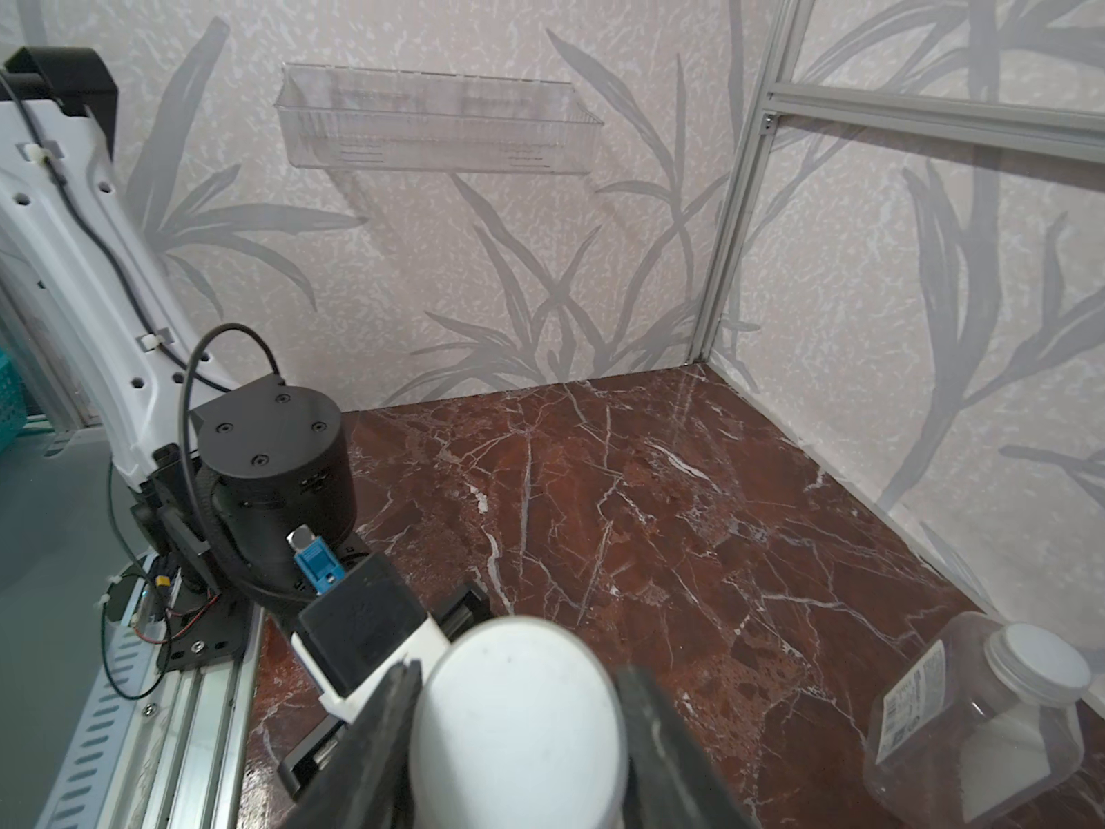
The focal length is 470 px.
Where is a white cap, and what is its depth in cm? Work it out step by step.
Pixel: (1037, 663)
Edge pixels: (1016, 692), (1057, 636)
Span in pixels = √((1057 − 1016)² + (692 − 636)²) = 69 px
Real span ≈ 4.2 cm
Distance = focal length × real span / span in pixels = 470 × 4.2 / 69 = 28.6 cm
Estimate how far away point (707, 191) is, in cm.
73.9
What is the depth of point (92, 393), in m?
0.28
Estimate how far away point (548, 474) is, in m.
0.62
